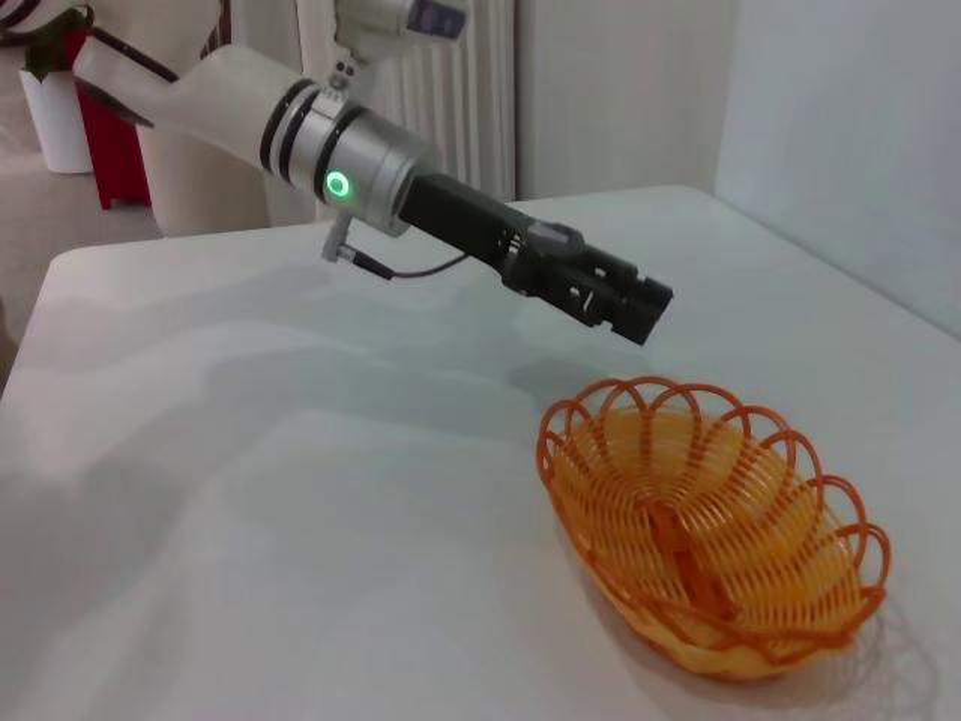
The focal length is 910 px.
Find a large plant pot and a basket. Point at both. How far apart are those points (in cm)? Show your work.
Large plant pot: at (51, 98), depth ≈ 287.3 cm
Basket: at (723, 555), depth ≈ 41.3 cm
Gap in the image plane ≈ 173.6 cm
Depth gap = 287.3 − 41.3 = 246.0 cm
Distance = √(gap in the image plane² + depth gap²) = √(173.6² + 246.0²) = 301.1 cm
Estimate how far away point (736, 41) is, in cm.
81.8
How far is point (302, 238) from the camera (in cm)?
79.2
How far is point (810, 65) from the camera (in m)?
0.722
